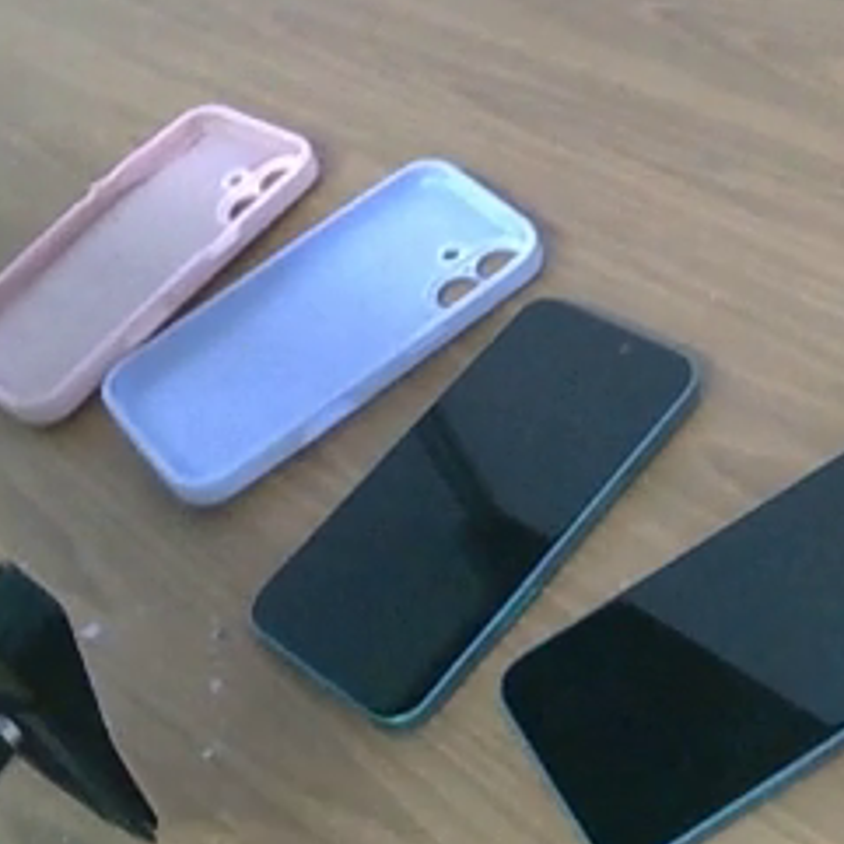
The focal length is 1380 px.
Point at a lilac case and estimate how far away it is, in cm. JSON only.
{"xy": [418, 260], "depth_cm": 48.8}
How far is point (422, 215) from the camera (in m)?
0.50
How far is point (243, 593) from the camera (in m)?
0.42
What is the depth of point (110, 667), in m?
0.42
